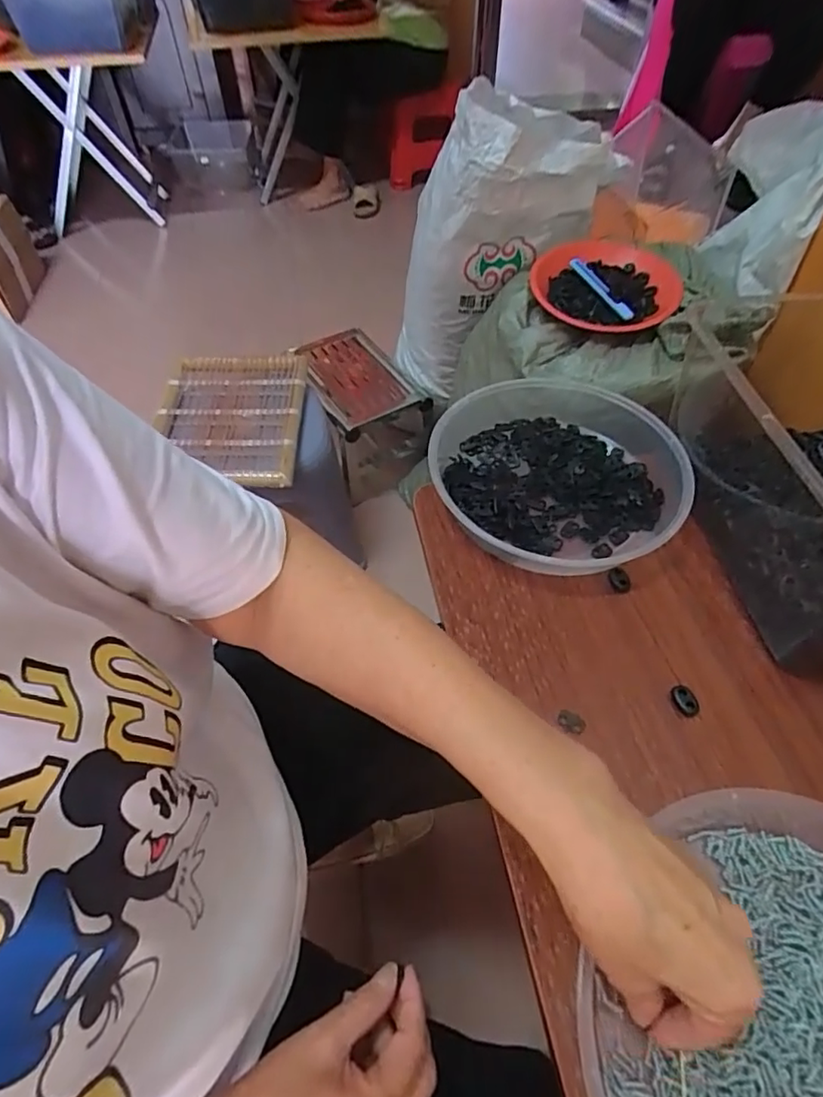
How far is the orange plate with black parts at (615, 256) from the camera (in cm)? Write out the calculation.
Edges: (528, 287), (683, 287)
True span ≈ 20.8 cm
Span in the image = 683 - 528 = 155 px
Focal length ≈ 580 px
Distance = focal length × true span / span in the image = 580 × 20.8 / 155 = 77.8 cm
